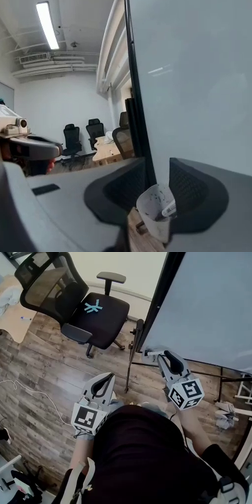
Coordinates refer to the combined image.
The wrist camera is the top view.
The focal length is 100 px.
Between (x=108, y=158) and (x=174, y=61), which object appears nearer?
(x=174, y=61)

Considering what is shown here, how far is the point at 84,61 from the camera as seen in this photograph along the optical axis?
2788 mm

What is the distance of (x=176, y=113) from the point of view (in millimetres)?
122

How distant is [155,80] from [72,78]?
144.87 inches

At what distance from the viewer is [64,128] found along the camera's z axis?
2.930 m

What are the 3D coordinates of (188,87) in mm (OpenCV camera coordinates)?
(74, -45, 98)

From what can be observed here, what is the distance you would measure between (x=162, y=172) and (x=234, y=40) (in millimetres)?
223

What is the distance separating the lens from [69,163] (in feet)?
9.907

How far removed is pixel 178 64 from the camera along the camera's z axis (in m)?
0.101

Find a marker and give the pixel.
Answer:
(168, 210)

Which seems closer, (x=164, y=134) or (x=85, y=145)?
(x=164, y=134)

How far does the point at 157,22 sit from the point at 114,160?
3.672ft

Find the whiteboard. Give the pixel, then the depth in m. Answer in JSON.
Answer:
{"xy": [244, 76], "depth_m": 0.043}

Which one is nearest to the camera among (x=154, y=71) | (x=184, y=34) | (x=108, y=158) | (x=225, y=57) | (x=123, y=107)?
(x=225, y=57)

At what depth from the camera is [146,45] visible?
0.138 metres

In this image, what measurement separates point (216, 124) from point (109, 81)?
2.685 meters

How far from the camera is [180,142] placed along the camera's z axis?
12.8 cm

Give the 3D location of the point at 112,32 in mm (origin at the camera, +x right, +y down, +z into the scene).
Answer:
(-218, -980, 837)

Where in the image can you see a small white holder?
[152, 215]

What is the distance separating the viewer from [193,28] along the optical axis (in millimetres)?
68
